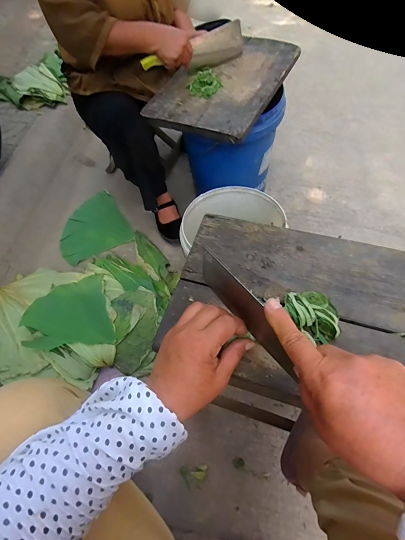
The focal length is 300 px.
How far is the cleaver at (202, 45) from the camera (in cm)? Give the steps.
Opposite edges: (142, 69), (241, 29)
Actual size ≈ 28.4 cm
Size in the image = √((241 − 142)² + (69 − 29)²) = 107 px
Depth = focal length × actual size / size in the image = 300 × 28.4 / 107 = 79.6 cm
